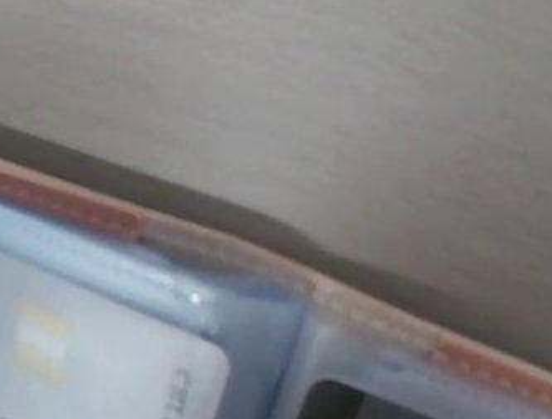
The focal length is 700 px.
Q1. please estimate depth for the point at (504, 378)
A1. 8.6 centimetres

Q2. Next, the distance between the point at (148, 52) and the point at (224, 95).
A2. 1.2 centimetres

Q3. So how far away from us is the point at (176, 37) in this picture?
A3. 9.1 centimetres

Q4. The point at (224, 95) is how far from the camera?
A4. 9.1 centimetres

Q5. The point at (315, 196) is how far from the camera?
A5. 9.0 centimetres

